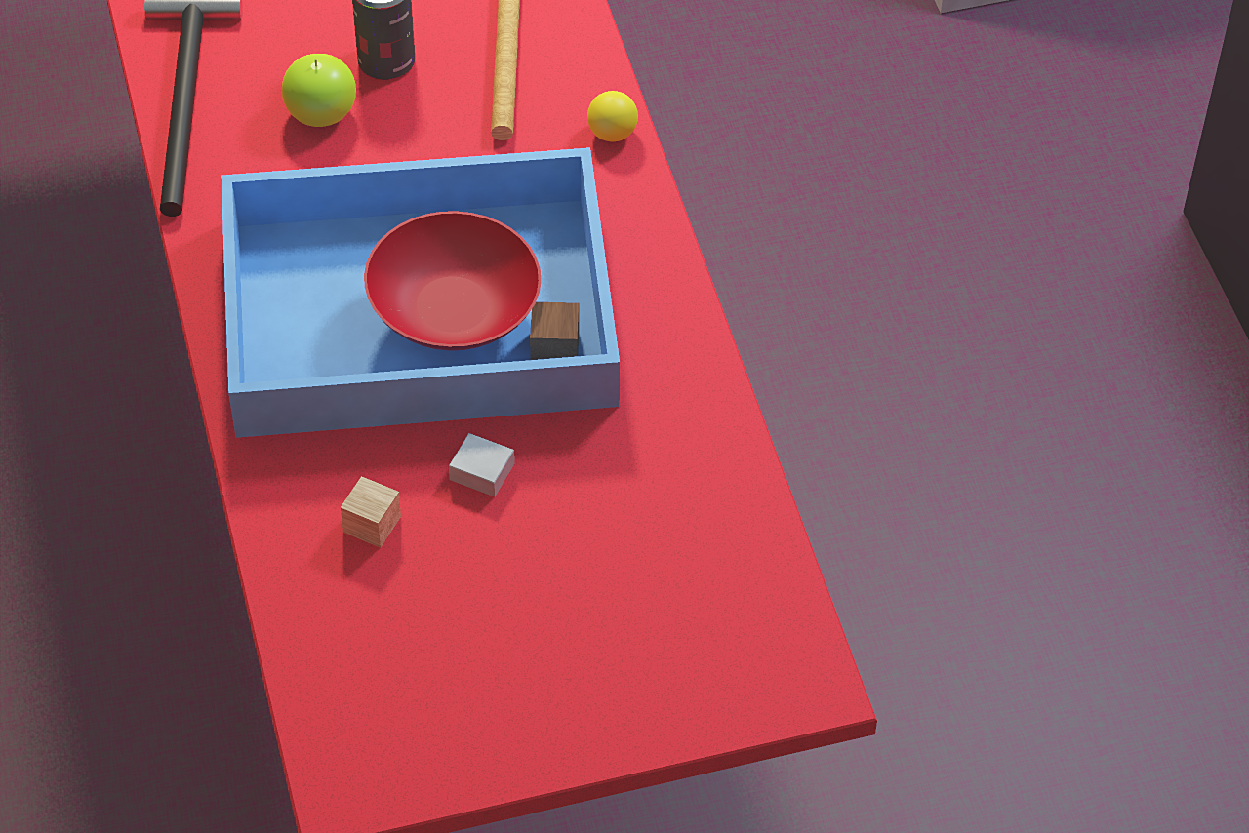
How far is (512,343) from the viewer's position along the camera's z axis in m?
3.133

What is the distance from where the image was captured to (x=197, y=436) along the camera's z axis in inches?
157.09

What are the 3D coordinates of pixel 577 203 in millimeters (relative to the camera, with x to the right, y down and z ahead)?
(-52, -235, 3256)

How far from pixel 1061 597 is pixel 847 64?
3.249 feet

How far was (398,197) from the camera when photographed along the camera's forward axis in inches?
126.84

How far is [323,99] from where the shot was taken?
3272mm

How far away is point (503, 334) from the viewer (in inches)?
120.41

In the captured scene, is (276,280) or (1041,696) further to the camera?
(1041,696)

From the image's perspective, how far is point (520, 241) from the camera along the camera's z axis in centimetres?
313.9

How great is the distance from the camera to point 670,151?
4.316 m

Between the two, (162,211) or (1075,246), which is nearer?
(162,211)

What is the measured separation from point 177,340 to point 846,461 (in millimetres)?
942

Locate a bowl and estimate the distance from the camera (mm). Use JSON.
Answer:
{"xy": [452, 280], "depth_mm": 3156}

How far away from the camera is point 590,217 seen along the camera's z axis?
10.327 feet

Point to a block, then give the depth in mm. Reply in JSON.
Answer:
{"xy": [481, 464], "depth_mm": 3007}

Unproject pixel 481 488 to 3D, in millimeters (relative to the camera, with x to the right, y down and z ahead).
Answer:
(-146, 73, 3011)

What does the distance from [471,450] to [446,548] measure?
0.364ft

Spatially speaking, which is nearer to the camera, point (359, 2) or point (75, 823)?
point (359, 2)

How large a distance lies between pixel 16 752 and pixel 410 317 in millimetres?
938
